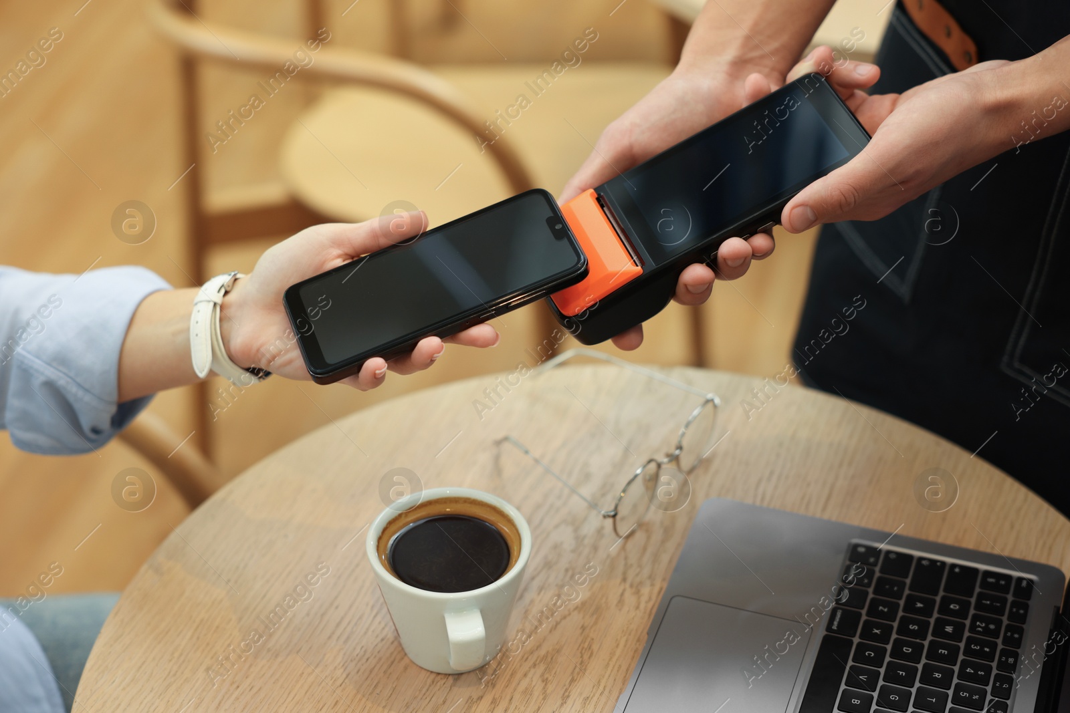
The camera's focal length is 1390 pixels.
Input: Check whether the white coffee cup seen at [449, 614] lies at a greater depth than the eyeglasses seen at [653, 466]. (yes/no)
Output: no
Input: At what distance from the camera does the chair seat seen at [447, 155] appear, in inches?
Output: 49.1 inches
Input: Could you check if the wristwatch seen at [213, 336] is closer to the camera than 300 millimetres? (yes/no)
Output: no
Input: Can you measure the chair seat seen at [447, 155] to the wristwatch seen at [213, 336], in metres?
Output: 0.497 metres
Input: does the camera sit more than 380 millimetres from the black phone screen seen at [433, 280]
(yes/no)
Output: yes
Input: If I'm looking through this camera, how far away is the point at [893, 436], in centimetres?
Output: 83.2 centimetres
